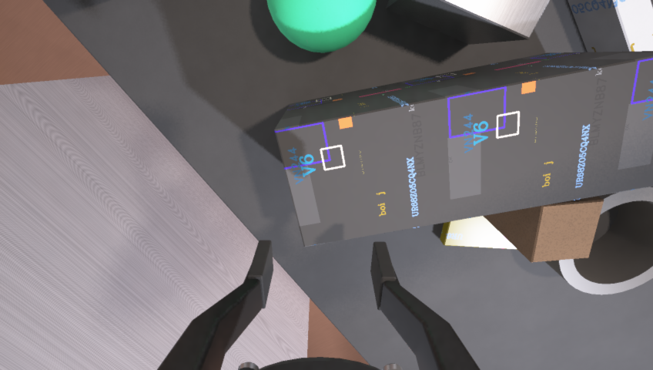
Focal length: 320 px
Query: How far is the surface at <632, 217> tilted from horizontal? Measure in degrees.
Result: about 90 deg
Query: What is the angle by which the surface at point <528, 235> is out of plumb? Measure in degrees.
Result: about 0 deg
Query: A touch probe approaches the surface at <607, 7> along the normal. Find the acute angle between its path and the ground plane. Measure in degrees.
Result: about 0 deg
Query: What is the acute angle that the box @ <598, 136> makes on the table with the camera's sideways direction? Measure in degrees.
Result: about 11 deg
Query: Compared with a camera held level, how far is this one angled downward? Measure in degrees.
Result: about 68 deg
